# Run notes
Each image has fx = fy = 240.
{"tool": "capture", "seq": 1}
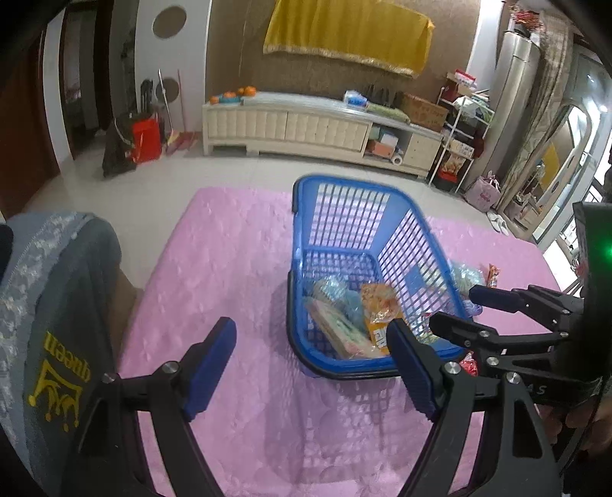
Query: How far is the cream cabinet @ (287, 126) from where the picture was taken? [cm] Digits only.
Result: 134.4
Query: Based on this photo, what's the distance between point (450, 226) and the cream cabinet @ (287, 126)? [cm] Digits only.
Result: 123.3
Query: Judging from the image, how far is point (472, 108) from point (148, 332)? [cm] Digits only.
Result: 199.8
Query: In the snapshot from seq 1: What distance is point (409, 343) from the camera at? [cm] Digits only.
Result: 8.6
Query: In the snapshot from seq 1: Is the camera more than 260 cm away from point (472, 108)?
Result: No.
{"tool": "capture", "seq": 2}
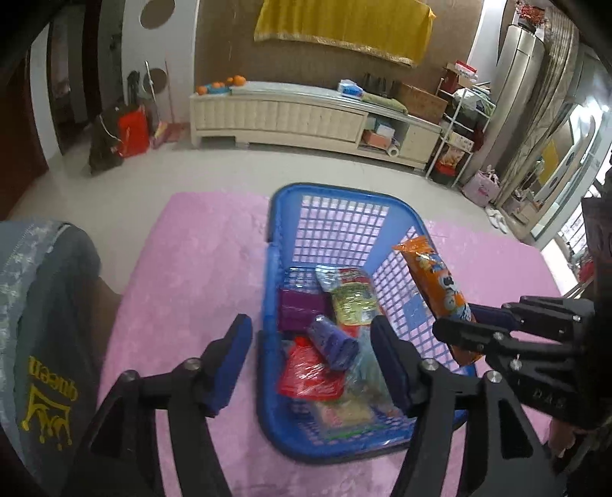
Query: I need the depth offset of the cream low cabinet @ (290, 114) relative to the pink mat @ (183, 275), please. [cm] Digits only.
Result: 94.4
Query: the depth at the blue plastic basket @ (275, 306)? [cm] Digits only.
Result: 16.4
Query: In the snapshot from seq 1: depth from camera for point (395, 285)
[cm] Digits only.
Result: 32.5
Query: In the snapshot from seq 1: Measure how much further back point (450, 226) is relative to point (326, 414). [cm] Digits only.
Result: 29.7
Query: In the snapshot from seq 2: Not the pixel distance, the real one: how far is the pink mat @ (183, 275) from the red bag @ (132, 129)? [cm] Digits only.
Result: 155.7
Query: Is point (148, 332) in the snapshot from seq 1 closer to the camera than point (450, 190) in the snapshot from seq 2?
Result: Yes.
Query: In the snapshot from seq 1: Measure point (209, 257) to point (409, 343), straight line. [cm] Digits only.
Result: 33.1
